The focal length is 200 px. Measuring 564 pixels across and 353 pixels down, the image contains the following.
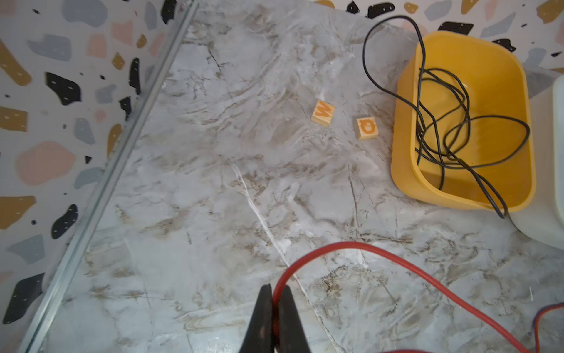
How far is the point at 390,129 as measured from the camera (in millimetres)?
329

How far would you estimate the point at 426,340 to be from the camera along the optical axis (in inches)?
10.28

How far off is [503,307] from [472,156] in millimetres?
206

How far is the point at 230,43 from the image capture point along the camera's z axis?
350 millimetres

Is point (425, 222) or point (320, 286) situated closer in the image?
point (320, 286)

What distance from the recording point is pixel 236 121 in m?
0.317

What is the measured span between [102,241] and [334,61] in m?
0.445

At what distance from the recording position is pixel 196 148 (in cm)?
30.4

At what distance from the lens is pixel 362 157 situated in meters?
0.315

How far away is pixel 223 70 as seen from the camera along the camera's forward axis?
33.7cm

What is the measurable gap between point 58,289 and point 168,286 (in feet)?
0.473

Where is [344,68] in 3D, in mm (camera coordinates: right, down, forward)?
(116, -195, 351)

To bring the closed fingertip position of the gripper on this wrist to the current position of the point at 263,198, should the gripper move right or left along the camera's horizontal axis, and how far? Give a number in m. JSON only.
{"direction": "left", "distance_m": 0.021}

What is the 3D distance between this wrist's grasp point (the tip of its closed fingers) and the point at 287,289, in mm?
11

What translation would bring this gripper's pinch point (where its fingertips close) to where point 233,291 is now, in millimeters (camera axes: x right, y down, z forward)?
(-59, 78, 169)

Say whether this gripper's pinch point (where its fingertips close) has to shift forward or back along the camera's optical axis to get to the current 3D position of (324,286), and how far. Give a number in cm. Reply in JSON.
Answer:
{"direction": "forward", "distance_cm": 17.5}

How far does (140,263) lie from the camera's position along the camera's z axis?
0.868 feet

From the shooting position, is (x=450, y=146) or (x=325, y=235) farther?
(x=450, y=146)

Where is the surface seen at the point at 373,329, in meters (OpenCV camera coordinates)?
(0.126, 0.176, 0.261)

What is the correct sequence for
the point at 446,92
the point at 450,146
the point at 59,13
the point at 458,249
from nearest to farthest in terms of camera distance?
the point at 59,13, the point at 458,249, the point at 450,146, the point at 446,92

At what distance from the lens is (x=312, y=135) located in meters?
0.318

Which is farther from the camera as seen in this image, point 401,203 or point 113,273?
point 401,203

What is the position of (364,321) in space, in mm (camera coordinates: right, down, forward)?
(115, 167, 262)

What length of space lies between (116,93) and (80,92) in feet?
0.185

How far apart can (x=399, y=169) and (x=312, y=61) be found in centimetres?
22.7

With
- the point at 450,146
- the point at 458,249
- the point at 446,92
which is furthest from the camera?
the point at 446,92

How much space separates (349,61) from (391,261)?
317 mm
